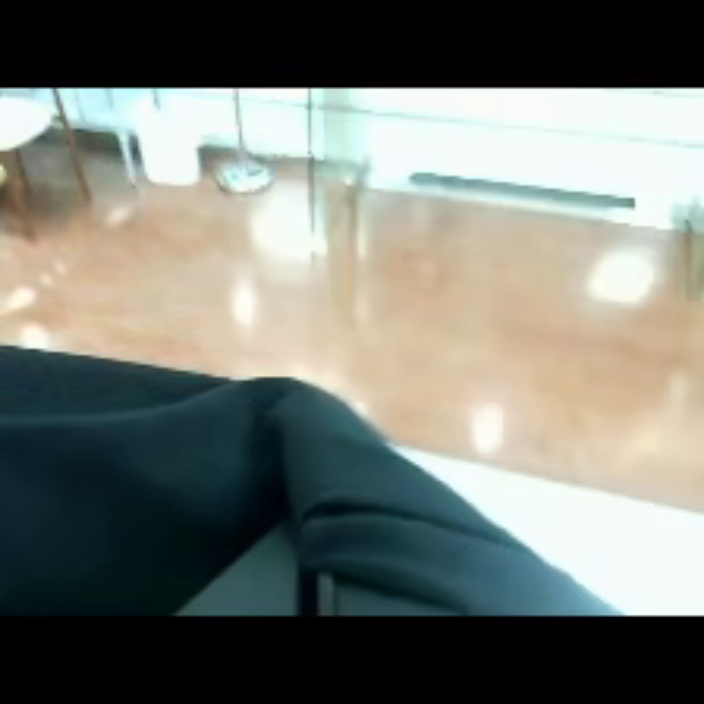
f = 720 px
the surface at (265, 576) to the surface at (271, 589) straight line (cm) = 0.6
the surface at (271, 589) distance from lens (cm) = 14.1
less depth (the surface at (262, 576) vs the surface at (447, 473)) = surface at (262, 576)
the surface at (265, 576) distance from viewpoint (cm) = 14.7
